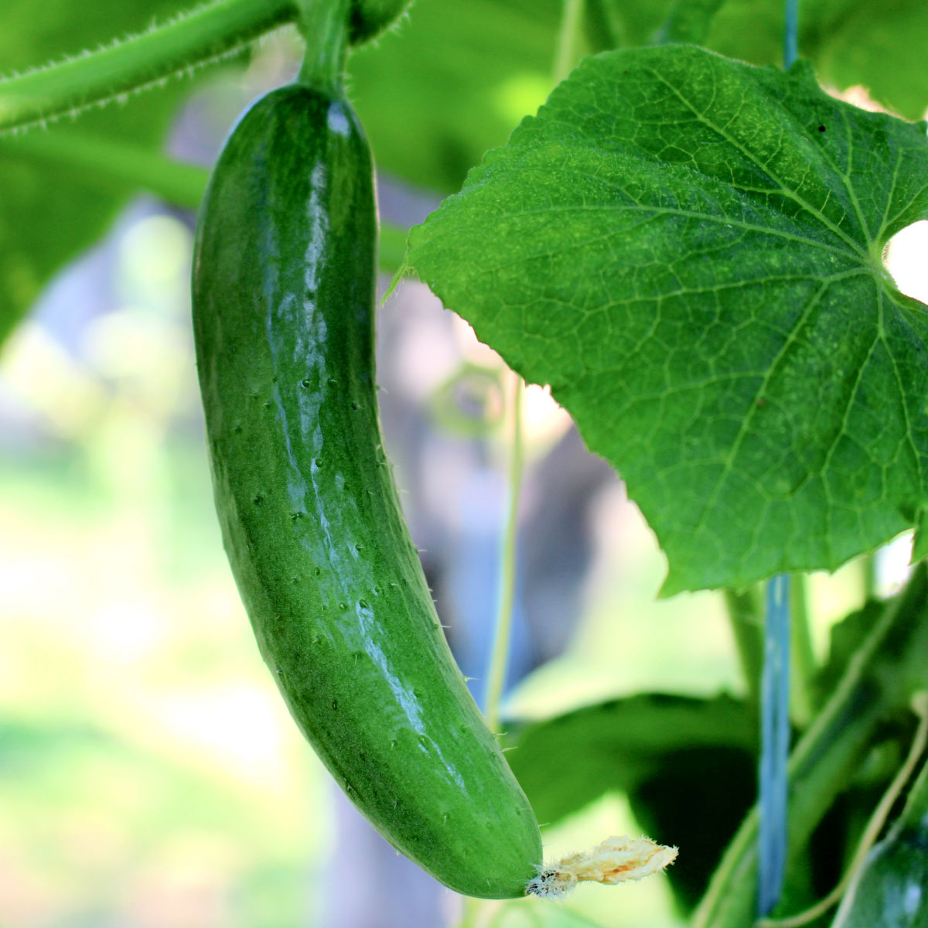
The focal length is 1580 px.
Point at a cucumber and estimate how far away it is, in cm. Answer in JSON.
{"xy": [338, 496], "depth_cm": 31.5}
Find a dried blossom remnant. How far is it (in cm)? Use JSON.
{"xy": [602, 866], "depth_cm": 28.5}
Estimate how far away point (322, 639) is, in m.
0.30
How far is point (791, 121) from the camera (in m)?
0.32
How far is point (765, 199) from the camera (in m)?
0.30
